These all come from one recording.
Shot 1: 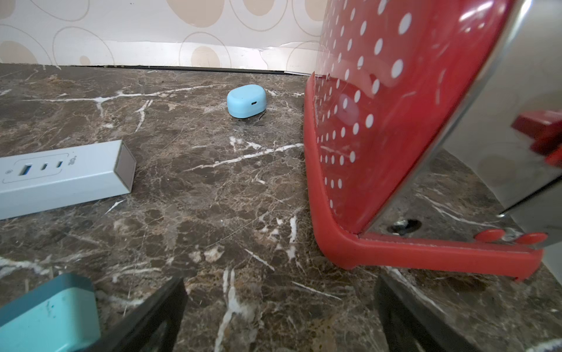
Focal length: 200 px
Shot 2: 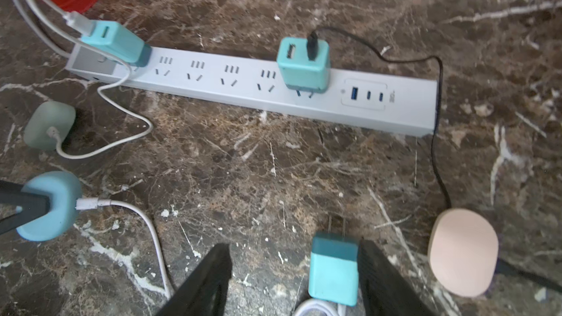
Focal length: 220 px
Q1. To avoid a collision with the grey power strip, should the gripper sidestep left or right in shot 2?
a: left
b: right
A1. a

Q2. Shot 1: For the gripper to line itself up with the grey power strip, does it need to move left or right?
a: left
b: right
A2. a

